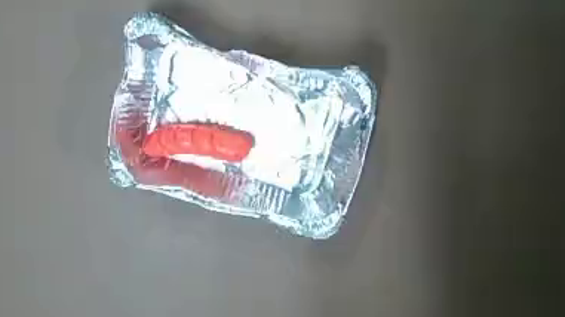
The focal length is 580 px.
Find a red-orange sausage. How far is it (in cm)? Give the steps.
Location: (184, 142)
Edges: (143, 142), (254, 142)
Apparent span = 254 − 143 = 111 px
Actual span ≈ 10.4 cm
Depth = focal length × actual span ÷ apparent span = 580 × 10.4 ÷ 111 = 54.3 cm
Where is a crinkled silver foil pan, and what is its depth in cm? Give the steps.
Location: (306, 126)
Edges: (115, 94), (364, 161)
Apparent span = √((364 − 115)² + (161 − 94)²) = 258 px
Actual span ≈ 23.1 cm
Depth = focal length × actual span ÷ apparent span = 580 × 23.1 ÷ 258 = 51.9 cm
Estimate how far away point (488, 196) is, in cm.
55.5
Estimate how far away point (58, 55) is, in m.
0.537
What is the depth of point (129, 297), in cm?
59.5
